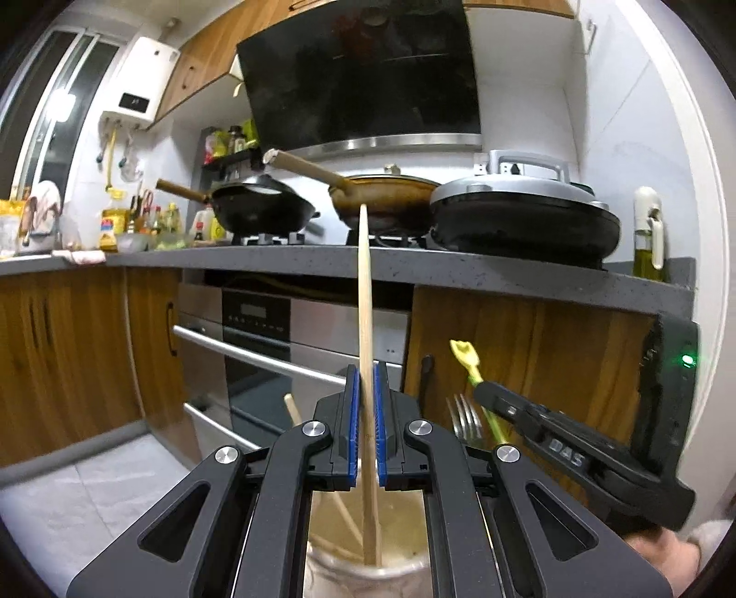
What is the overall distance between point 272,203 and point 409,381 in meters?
0.667

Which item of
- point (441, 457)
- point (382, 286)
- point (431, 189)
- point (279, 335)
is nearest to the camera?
point (441, 457)

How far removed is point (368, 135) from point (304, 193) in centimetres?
35.9

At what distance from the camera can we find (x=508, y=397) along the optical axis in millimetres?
167

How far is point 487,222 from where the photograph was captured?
296 millimetres

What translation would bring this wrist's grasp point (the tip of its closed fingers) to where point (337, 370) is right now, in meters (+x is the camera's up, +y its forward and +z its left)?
(-0.071, 0.310, 0.049)

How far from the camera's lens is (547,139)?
2.305 feet

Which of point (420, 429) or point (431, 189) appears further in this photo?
point (431, 189)

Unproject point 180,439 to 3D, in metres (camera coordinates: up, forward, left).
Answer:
(-0.466, 0.733, 0.647)

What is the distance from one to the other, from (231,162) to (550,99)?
1407mm

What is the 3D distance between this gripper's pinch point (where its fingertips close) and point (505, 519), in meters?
0.091

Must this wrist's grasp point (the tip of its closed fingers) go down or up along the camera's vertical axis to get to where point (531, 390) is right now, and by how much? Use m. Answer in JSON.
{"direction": "down", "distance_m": 0.085}

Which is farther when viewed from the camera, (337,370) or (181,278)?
(181,278)

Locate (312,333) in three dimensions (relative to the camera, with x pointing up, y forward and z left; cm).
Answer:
(-4.8, 45.2, 9.0)

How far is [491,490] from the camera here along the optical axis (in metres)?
0.062

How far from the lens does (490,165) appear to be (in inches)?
14.27

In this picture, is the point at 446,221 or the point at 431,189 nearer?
the point at 446,221

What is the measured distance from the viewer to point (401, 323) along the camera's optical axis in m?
0.393

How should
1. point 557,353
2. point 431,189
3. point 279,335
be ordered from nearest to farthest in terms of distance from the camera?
point 557,353 < point 279,335 < point 431,189

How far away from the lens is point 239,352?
0.465 metres

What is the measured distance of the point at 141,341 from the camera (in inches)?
29.60

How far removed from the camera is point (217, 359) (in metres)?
0.565

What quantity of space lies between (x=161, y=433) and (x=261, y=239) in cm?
86.5

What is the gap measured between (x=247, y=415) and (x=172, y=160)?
1.392 metres

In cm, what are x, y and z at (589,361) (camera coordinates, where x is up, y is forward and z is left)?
(-7.8, 29.2, -30.1)

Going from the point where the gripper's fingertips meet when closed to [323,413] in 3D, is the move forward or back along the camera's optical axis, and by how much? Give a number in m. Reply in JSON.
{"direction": "back", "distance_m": 0.036}

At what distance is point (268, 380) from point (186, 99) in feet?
4.394
